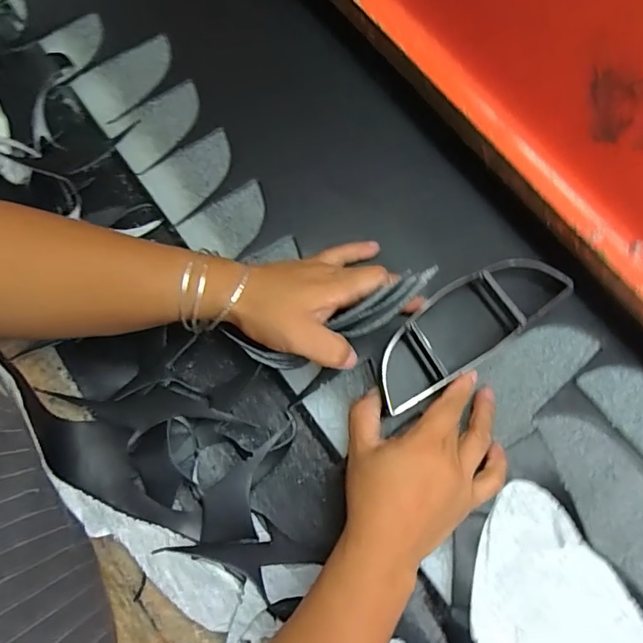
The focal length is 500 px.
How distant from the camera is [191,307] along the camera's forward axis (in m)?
0.364

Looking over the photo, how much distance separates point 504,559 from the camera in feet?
1.241

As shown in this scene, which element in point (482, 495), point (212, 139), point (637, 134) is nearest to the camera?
point (637, 134)

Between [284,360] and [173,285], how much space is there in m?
0.100

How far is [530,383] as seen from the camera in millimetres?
416

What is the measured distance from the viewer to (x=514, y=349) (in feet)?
1.374

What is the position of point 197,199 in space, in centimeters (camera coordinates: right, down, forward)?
(-11.2, -11.1, 45.2)

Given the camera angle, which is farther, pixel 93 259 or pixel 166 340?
pixel 166 340

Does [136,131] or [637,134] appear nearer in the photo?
[637,134]

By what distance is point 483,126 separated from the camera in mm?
405

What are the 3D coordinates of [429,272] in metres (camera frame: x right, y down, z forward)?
(0.075, -0.034, 0.349)

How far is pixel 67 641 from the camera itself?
22.9 cm

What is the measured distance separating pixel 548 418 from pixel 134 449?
0.336 m

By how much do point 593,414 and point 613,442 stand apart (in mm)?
26

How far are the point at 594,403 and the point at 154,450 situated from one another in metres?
0.362

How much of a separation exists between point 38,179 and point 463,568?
1.665ft

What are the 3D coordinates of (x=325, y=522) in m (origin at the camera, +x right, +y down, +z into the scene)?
(0.003, 0.166, 0.418)

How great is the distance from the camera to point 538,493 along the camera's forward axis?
1.287 ft

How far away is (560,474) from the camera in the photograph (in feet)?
1.291

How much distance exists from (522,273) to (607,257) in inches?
3.17

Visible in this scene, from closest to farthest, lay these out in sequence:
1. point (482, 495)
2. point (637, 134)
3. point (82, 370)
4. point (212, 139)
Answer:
1. point (637, 134)
2. point (482, 495)
3. point (82, 370)
4. point (212, 139)

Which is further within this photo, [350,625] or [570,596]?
[570,596]

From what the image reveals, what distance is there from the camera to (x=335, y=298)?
1.194 ft
